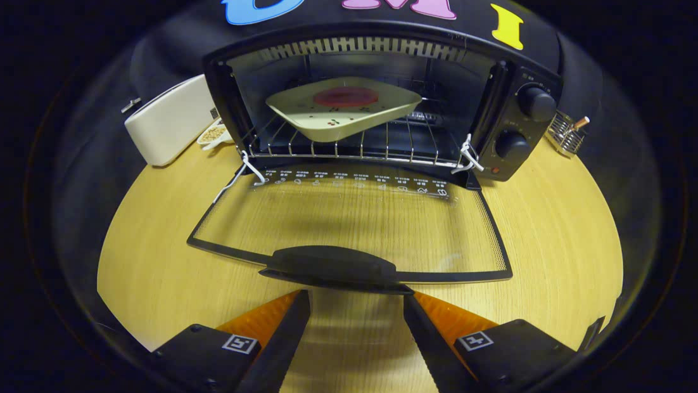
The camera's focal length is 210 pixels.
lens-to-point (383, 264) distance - 12.5 cm
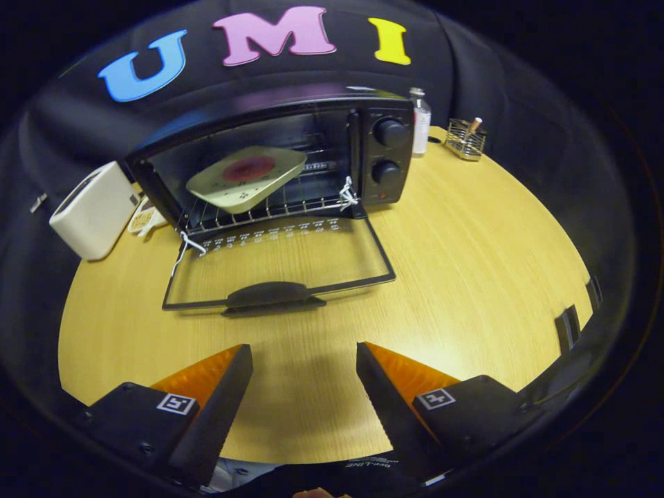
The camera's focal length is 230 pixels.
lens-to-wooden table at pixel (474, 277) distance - 25.9 cm
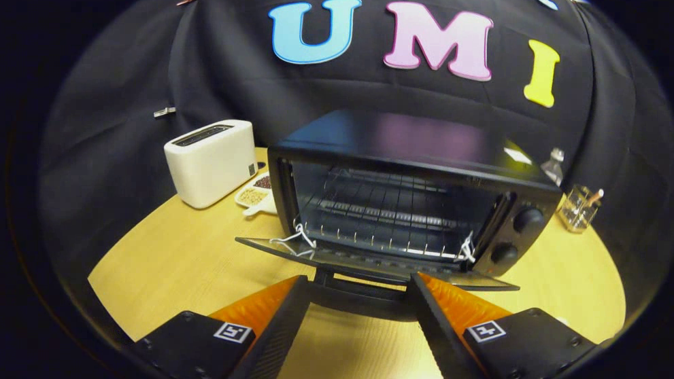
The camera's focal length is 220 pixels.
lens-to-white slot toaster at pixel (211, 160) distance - 40.2 cm
